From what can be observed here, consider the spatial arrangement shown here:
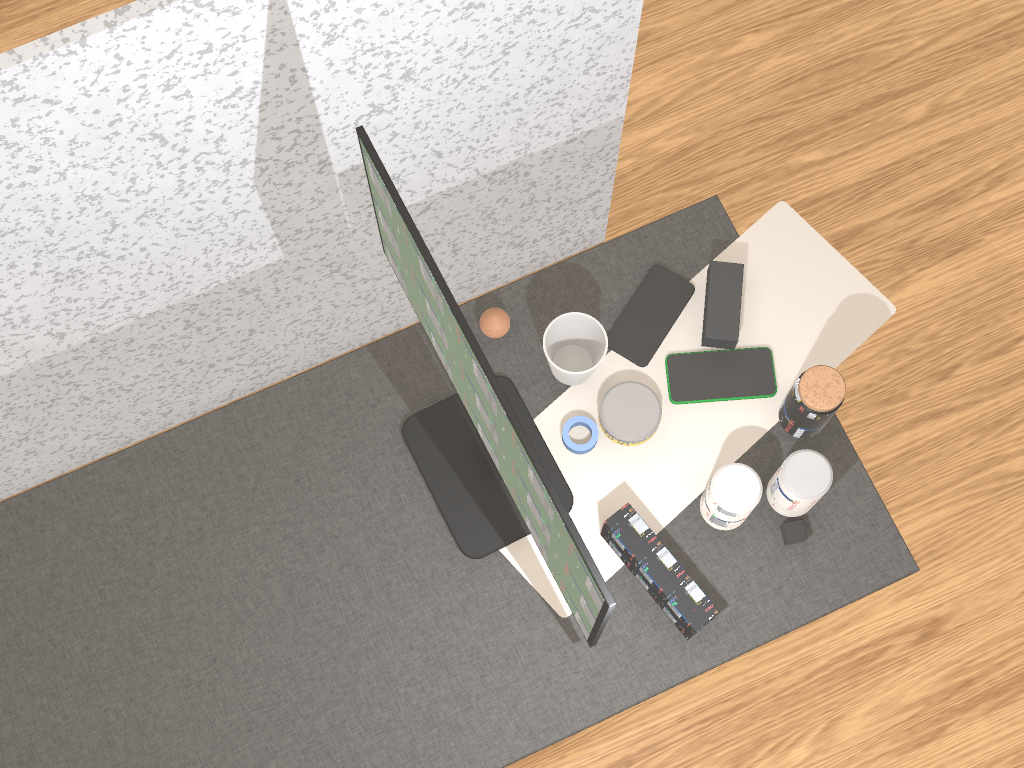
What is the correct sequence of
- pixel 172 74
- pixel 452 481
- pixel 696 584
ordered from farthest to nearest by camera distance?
pixel 452 481, pixel 696 584, pixel 172 74

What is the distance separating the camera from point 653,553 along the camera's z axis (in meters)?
1.85

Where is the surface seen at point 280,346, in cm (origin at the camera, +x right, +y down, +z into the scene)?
(-43.1, -7.0, 269.6)

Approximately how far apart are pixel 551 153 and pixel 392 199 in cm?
91.7

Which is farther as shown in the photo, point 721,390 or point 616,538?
point 721,390

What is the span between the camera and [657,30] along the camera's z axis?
308.6 cm

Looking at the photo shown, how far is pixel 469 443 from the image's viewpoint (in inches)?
77.80

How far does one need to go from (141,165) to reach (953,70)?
6.147 feet

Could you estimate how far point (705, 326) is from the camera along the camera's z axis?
1.99 metres

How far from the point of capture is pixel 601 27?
2.10 metres

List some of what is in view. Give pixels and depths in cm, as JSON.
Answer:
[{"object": "box", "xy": [658, 571], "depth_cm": 184.6}, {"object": "cube", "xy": [793, 532], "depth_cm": 192.5}]

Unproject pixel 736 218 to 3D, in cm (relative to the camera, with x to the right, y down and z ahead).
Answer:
(45.9, -33.8, 296.2)

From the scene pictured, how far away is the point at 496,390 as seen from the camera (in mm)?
1484

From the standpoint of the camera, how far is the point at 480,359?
149.3cm

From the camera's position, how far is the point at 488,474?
1.96 metres

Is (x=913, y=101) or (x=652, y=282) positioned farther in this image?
(x=913, y=101)

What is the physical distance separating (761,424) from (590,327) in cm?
27.4

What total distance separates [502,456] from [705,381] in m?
0.42
